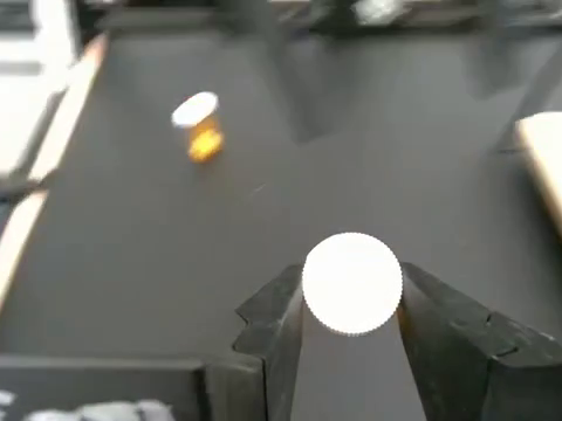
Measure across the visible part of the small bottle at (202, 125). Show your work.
Actual size ≈ 6.2 cm
Edges: (189, 98), (216, 152)
Size in pixels = √((216 − 189)² + (152 − 98)²) = 60 px
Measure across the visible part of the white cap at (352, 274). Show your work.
Actual size ≈ 2.6 cm
Edges: (352, 233), (352, 335)
Size in pixels = 335 − 233 = 102 px
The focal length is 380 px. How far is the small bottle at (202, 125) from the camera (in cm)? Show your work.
Depth = focal length × actual size ÷ size in pixels = 380 × 6.2 ÷ 60 = 39.3 cm
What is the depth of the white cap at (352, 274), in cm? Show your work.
Depth = focal length × actual size ÷ size in pixels = 380 × 2.6 ÷ 102 = 9.7 cm
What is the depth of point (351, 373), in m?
0.296
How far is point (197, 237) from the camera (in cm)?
35.6
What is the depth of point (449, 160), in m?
0.413
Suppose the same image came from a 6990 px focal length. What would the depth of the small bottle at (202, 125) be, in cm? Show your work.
Depth = focal length × actual size ÷ size in pixels = 6990 × 6.2 ÷ 60 = 722.3 cm
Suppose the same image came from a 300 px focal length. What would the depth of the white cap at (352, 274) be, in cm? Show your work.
Depth = focal length × actual size ÷ size in pixels = 300 × 2.6 ÷ 102 = 7.6 cm
